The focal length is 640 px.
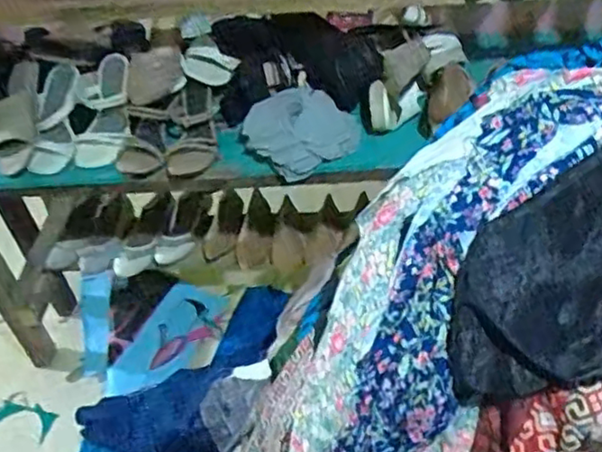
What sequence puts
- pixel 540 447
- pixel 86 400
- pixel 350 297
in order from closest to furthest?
pixel 540 447 → pixel 350 297 → pixel 86 400

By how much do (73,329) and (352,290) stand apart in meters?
1.08

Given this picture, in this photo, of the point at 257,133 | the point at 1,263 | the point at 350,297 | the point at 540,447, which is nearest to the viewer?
the point at 540,447

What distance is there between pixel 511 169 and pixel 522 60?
0.804 ft

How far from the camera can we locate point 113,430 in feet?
4.63

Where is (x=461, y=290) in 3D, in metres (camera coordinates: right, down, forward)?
(0.172, 0.068, 0.661)

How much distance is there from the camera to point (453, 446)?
74.6 cm

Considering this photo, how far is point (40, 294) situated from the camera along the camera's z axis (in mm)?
1520

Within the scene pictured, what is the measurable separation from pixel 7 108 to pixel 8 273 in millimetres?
368

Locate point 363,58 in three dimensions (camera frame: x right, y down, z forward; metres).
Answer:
(0.117, -0.301, 1.172)

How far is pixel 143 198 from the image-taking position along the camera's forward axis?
159.3 cm

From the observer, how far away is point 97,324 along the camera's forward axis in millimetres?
1731

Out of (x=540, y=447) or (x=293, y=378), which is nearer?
(x=540, y=447)

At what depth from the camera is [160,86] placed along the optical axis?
1.25m

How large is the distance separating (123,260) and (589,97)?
1121 mm

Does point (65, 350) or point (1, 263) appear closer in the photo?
point (1, 263)

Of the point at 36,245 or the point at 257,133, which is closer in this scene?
the point at 257,133

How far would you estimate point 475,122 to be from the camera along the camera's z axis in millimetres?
812

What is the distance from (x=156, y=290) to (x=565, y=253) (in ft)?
4.39

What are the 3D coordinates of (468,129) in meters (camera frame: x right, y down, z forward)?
(0.217, -0.124, 0.814)

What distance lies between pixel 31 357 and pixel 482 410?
1.23 m

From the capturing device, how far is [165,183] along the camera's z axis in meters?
1.19

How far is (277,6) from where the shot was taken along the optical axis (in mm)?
1164
